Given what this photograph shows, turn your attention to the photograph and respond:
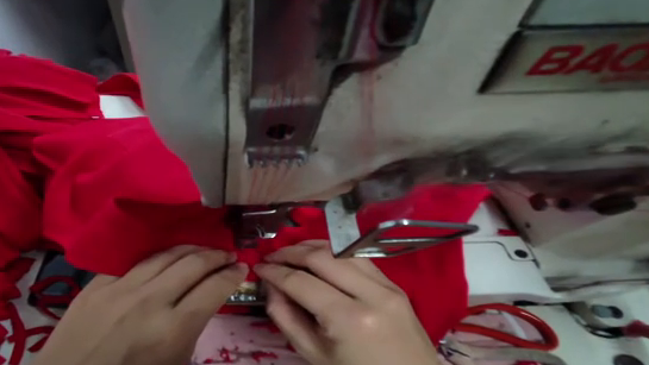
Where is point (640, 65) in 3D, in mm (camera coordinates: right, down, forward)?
(72, -35, 119)

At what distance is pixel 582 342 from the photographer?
0.376 m

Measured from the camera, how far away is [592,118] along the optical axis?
0.446 ft

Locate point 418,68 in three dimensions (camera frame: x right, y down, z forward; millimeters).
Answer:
(21, -35, 106)

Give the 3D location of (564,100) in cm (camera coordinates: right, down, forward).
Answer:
(6.1, -2.7, 12.6)

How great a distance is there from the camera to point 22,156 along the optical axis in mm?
284

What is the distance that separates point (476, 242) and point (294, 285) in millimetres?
158

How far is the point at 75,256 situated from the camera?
6.96 inches

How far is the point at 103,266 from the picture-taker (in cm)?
17.5

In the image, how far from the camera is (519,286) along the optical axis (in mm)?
280

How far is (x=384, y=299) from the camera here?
19.0cm

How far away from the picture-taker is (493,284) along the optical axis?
0.909 feet

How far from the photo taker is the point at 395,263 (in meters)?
0.257
